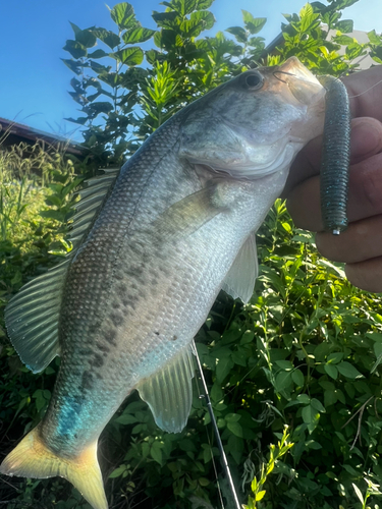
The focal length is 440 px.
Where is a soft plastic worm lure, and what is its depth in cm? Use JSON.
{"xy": [335, 156], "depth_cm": 20.4}
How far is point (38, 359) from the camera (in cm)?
24.9
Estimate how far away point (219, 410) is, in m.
0.298
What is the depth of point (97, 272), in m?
0.233
